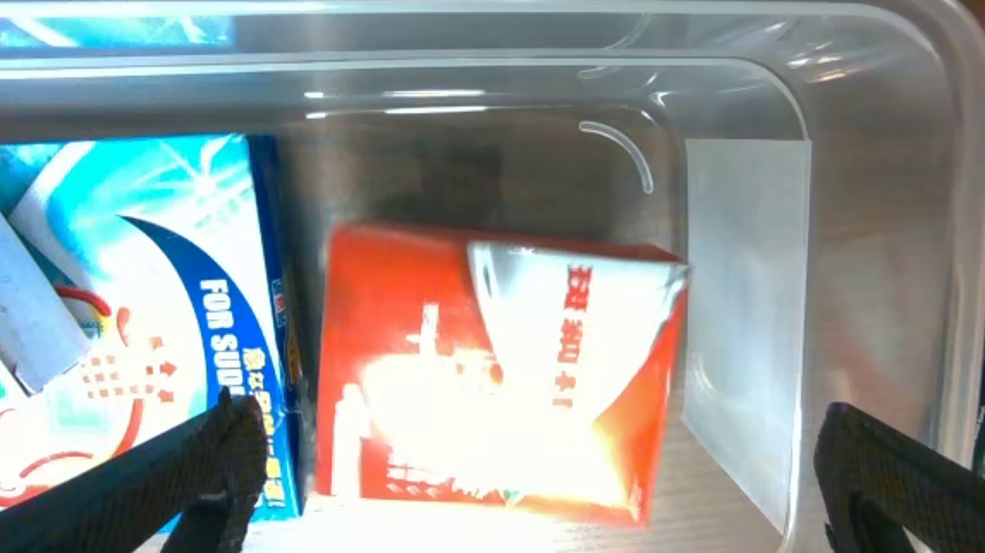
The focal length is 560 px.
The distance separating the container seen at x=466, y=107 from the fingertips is eleven centimetres.
